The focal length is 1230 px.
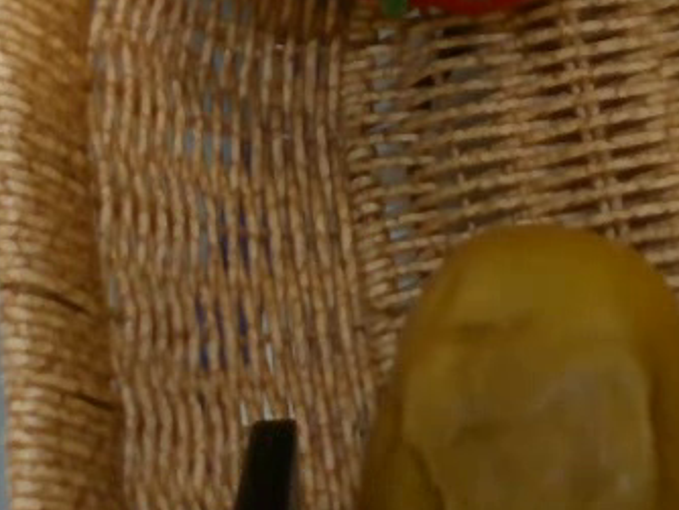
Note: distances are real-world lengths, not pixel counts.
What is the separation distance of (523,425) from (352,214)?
87mm

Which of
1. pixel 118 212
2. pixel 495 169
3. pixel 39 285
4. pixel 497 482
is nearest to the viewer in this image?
pixel 497 482

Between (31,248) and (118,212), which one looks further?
(118,212)

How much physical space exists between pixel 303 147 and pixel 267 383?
0.05m

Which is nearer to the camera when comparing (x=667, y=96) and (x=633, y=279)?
(x=633, y=279)

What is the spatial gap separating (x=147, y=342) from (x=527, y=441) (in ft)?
0.26

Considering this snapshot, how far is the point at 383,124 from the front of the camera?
26.4 centimetres

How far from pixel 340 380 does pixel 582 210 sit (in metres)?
0.06

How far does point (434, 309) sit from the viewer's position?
197mm

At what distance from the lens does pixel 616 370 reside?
18.1 centimetres

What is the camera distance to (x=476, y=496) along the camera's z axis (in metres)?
0.18

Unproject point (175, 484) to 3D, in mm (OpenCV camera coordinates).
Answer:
(-30, 42, 223)

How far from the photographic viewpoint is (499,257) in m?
0.19

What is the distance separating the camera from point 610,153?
24.8 cm

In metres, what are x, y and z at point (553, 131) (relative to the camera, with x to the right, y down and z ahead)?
(0.044, -0.025, 0.251)

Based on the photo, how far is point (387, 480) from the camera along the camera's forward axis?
191mm

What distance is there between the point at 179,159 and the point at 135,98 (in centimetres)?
1.6

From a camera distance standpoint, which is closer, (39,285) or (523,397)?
(523,397)

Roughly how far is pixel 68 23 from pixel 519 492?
4.78 inches

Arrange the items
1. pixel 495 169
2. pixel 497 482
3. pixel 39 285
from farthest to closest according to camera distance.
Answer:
1. pixel 495 169
2. pixel 39 285
3. pixel 497 482

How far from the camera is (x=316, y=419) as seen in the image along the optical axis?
0.806 feet

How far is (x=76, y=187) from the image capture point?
22.4 centimetres

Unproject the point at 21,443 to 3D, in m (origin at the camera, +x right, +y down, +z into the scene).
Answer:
(-0.051, 0.030, 0.199)
